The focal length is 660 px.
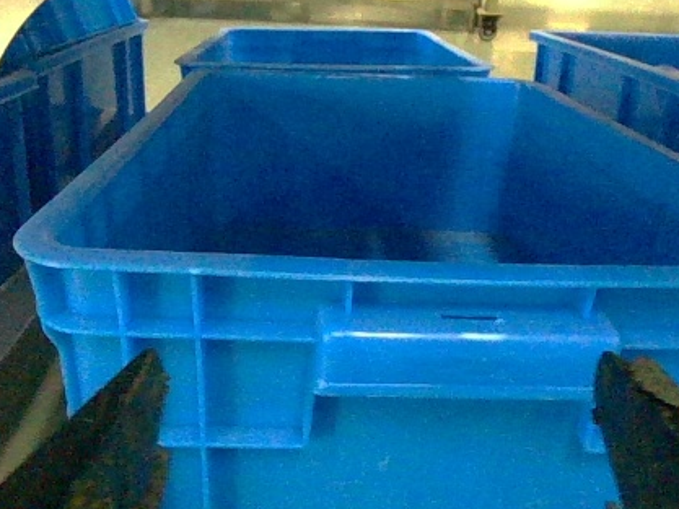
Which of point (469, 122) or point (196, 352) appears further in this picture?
point (469, 122)

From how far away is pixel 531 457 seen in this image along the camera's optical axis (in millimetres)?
262

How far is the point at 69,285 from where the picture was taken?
0.23 m

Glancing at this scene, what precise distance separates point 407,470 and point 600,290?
0.10 m

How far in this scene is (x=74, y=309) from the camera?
0.23 m

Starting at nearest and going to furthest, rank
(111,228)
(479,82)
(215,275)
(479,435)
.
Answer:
(215,275)
(479,435)
(111,228)
(479,82)

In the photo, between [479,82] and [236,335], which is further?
[479,82]

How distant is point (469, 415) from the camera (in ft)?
0.82

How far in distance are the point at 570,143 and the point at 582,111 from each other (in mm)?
26

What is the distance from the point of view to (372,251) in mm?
620

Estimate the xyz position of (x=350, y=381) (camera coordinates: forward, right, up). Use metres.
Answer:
(0.224, 0.004, -0.043)

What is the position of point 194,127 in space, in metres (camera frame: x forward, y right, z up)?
(0.521, -0.116, 0.102)

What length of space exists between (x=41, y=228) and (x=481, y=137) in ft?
1.54

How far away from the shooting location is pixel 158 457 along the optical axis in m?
0.10

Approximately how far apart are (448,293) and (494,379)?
0.03 m

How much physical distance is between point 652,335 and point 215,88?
1.495 ft

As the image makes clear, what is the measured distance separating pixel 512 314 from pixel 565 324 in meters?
0.02

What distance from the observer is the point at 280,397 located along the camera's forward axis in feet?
0.80

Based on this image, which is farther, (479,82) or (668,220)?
(479,82)

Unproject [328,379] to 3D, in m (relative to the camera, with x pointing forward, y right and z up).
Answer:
(0.223, -0.004, -0.042)

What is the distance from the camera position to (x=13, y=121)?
1.750 feet

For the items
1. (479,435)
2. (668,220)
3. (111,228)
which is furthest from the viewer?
(668,220)

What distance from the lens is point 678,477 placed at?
8.0cm
